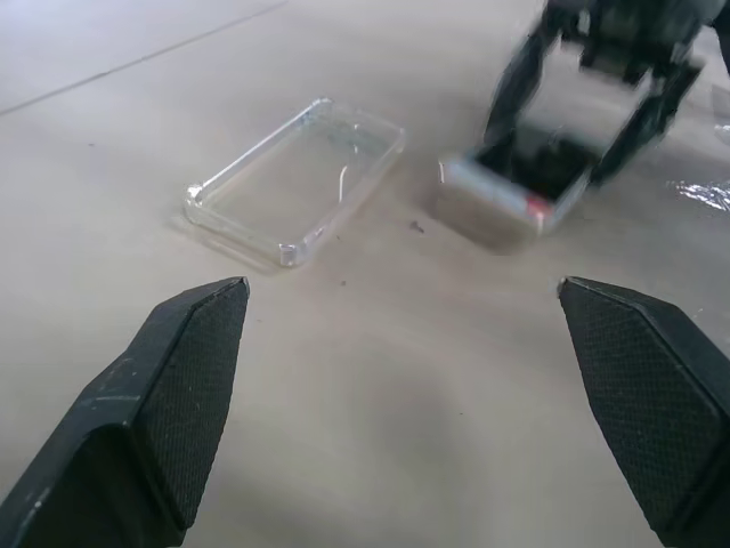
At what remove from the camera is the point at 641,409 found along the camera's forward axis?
0.071 m

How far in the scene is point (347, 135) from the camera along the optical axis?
0.256 m

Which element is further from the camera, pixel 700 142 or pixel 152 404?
pixel 700 142

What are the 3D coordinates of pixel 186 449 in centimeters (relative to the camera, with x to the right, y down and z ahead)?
(-2.7, 2.6, 6.7)

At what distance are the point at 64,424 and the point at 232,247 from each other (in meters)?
0.135

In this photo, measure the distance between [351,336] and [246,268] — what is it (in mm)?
51

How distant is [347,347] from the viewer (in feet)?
0.522

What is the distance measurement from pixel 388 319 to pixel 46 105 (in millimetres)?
216

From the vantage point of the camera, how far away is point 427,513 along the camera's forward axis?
120 millimetres

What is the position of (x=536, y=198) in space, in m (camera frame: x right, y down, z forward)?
(0.079, -0.036, 0.207)

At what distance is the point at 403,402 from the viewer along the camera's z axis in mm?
146

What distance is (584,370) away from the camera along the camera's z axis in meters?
0.090

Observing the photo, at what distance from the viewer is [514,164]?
230mm

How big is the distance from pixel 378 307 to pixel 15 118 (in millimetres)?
208

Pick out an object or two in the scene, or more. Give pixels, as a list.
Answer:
- clear shell [299, 176]

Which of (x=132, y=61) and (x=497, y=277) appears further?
(x=132, y=61)

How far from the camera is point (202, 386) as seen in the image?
0.074 metres

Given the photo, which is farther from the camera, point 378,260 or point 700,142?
point 700,142
